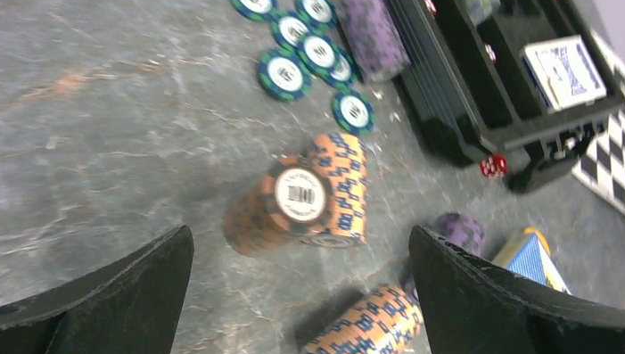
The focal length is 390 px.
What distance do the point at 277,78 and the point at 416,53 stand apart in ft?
0.408

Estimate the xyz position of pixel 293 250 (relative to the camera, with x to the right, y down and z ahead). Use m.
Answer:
(-0.012, 0.048, 0.250)

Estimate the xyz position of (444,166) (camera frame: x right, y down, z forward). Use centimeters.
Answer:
(12.0, -1.0, 35.4)

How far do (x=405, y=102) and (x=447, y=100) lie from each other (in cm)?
5.0

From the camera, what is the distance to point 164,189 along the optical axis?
0.220m

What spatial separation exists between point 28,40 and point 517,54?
0.387 metres

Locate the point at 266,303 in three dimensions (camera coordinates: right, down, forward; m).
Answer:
(-0.028, 0.076, 0.229)

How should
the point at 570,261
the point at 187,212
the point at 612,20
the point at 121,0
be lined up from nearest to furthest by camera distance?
the point at 187,212, the point at 121,0, the point at 570,261, the point at 612,20

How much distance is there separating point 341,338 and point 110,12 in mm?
239

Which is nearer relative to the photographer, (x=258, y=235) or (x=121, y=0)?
(x=258, y=235)

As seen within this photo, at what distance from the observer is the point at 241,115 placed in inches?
10.30

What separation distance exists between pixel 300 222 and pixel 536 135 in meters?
0.259

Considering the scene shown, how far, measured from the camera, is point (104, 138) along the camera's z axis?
0.212 metres

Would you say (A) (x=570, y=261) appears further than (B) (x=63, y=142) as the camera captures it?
Yes

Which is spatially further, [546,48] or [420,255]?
[546,48]

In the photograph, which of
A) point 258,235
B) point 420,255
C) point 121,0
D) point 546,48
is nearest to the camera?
point 420,255

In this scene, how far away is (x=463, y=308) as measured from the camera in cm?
9.9

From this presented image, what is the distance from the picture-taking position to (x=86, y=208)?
197 millimetres

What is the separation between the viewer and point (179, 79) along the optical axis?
0.247 m

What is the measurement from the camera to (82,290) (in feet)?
0.277

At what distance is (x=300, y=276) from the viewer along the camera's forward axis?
24.7 centimetres

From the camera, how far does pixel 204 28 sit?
0.882ft

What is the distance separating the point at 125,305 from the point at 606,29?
2.976ft
